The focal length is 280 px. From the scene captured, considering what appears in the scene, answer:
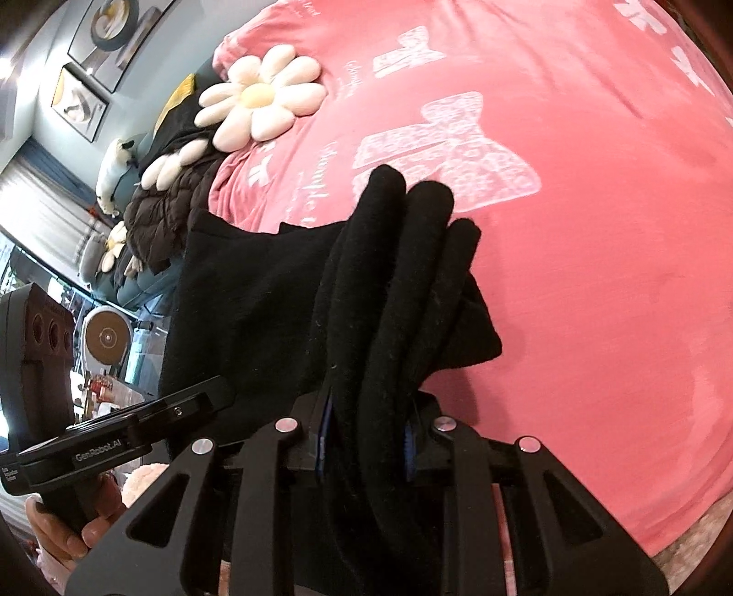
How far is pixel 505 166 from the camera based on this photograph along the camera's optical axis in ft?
0.842

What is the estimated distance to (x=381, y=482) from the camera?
0.237 feet

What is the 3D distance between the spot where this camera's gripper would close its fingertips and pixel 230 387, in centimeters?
8.9

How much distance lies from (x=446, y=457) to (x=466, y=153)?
1.073 ft

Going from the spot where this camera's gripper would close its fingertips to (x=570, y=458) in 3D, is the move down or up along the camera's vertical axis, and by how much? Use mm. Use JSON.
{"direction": "down", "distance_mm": 82}

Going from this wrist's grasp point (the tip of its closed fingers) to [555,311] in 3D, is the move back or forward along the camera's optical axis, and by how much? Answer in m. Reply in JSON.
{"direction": "forward", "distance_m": 0.060}

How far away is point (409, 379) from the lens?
3.45 inches

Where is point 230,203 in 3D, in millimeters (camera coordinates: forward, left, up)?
(764, 417, 287)

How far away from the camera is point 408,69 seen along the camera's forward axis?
56.5 cm

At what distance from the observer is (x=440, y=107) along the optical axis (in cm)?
36.7

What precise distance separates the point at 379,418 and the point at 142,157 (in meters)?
1.594

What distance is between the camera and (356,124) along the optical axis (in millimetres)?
481

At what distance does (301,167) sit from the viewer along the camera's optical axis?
20.90 inches

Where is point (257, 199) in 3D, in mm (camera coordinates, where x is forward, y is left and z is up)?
(719, 306, 274)

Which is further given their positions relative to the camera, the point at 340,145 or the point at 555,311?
the point at 340,145

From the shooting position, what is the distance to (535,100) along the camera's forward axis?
29.4cm

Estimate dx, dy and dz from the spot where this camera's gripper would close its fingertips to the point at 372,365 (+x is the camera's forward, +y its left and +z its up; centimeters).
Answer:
(-4.2, -0.1, 1.5)

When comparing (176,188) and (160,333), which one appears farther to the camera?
(160,333)

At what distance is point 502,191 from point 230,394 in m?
0.290

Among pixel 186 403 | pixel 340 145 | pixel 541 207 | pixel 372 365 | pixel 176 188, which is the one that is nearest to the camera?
pixel 372 365

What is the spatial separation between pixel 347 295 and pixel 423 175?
270mm

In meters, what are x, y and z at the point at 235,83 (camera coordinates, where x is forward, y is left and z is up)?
(0.793, 0.521, 0.844)

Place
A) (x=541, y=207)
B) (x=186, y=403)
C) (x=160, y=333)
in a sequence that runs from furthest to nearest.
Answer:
(x=160, y=333)
(x=541, y=207)
(x=186, y=403)

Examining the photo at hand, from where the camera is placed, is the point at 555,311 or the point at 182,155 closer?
the point at 555,311

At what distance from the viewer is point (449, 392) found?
20.9 cm

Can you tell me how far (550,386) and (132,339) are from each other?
2837 mm

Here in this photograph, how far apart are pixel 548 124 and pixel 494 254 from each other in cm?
22.3
